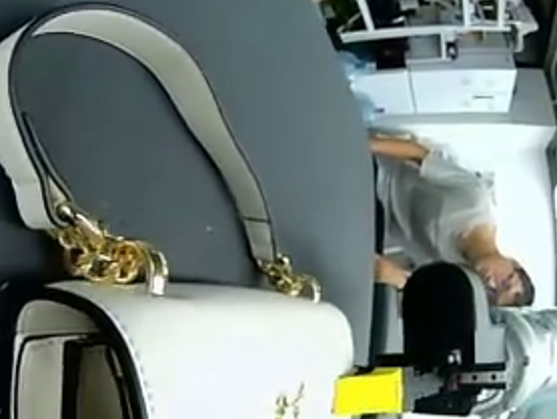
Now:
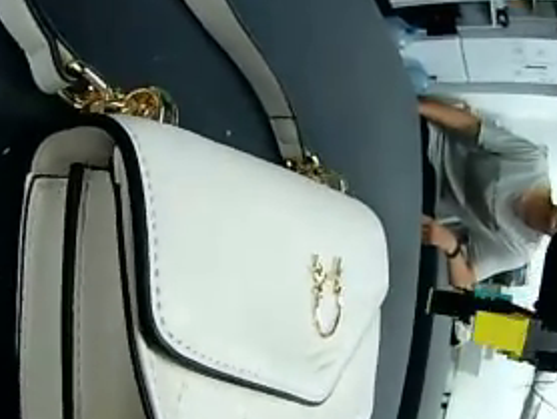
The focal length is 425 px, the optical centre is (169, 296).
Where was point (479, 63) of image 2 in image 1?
[427, 94]
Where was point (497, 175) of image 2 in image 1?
[439, 212]
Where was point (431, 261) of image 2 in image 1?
[382, 300]
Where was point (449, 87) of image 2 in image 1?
[397, 119]
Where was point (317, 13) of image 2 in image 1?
[286, 80]
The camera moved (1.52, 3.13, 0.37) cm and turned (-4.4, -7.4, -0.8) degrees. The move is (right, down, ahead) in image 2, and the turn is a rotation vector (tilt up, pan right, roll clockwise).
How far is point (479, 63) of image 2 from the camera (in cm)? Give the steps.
Same point in image 1: (427, 94)
Lens distortion: too large to triangulate
Depth ≈ 276.7 cm
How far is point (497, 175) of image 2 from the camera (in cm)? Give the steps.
Same point in image 1: (439, 212)
Lens distortion: too large to triangulate
Depth ≈ 103.8 cm
